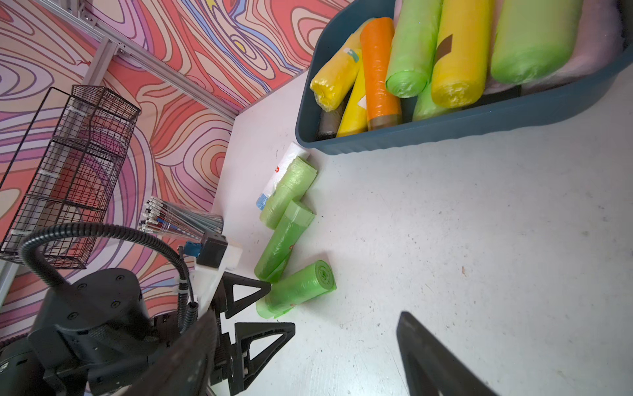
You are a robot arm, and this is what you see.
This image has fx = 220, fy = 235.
In this image, how far are the gripper's fingertips from the dark teal storage box @ (550,106), in centimeters?
Answer: 24.3
gripper has to go left to reach the orange roll @ (383,103)?
Answer: Nope
In the end effector's frame, what displacement reaches the yellow roll @ (458,81), in centimeters?
Answer: 14.2 right, 8.6 up and 17.1 forward
In this image, is the paler green roll @ (311,282) less than 60 centimetres from the tips of the fingers?
Answer: Yep
